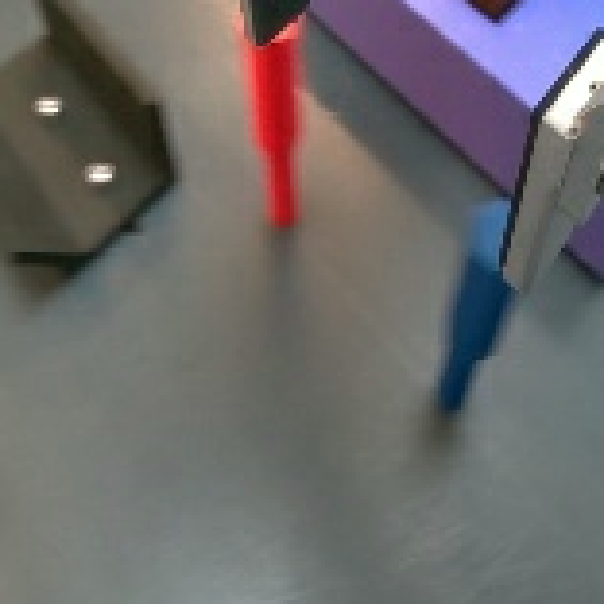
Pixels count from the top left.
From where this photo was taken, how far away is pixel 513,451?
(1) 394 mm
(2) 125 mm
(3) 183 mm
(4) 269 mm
(4)
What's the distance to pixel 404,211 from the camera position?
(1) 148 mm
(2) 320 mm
(2)
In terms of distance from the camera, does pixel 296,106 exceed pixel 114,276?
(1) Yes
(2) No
(2)
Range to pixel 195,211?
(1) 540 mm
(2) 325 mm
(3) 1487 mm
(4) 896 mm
(2)
